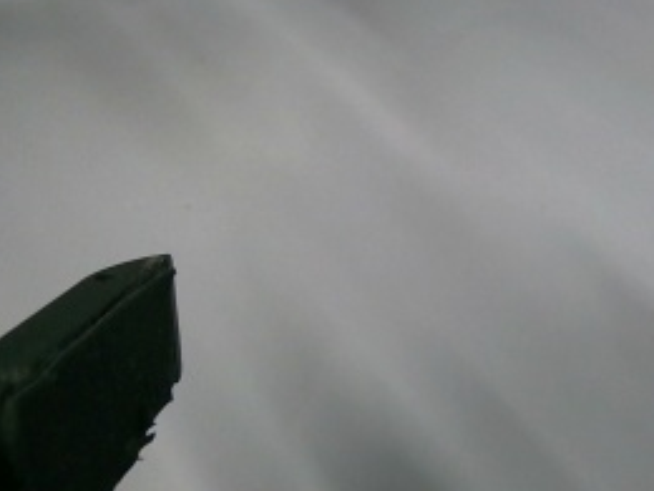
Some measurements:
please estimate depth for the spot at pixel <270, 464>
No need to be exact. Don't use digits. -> Fourteen centimetres.
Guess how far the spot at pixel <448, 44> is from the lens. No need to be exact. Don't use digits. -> Twenty-one centimetres.
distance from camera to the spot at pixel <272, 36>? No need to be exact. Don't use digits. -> Twenty-three centimetres.
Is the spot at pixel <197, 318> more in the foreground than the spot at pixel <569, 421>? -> No.
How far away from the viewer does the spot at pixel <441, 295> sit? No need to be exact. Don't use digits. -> Fifteen centimetres.
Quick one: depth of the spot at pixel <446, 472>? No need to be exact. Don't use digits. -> Thirteen centimetres.
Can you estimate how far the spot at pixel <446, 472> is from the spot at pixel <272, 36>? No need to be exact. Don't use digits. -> Eighteen centimetres.
